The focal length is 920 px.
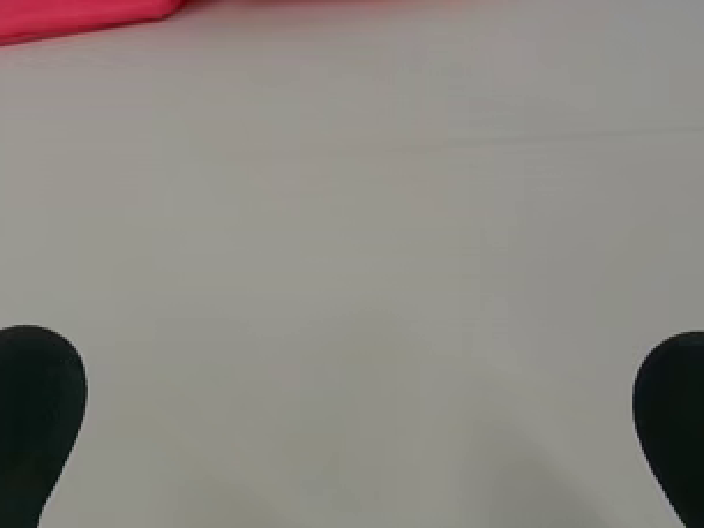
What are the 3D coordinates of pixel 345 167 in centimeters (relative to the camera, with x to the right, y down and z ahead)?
(-0.3, -3.2, 30.3)

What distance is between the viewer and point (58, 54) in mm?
481

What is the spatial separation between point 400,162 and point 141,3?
0.265 metres

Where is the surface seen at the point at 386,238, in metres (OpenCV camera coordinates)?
(0.009, -0.007, 0.257)

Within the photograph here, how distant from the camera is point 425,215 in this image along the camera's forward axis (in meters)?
0.268

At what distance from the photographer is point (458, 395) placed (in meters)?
0.191

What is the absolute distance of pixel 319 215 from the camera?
273 mm

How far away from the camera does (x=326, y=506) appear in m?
0.162

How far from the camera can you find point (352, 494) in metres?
0.165

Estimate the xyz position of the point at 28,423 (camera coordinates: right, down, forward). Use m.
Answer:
(-0.032, 0.016, 0.087)

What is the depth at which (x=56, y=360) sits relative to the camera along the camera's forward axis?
96 mm

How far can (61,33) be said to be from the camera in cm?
51.1

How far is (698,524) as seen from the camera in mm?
92
